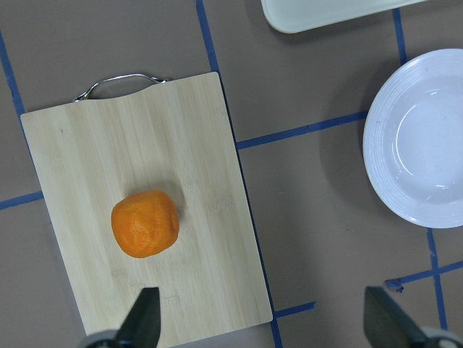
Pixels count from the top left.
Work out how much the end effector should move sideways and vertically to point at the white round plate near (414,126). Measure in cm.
22.0 cm to the right, 8.9 cm up
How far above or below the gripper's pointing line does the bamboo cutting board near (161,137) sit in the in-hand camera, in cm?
7.5 cm up
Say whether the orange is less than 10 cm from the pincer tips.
no
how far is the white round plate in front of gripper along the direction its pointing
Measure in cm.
28.9 cm
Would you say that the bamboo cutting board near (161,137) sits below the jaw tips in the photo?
no
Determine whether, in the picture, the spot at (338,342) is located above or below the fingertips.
below
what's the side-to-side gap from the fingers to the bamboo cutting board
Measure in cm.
10.3 cm to the left
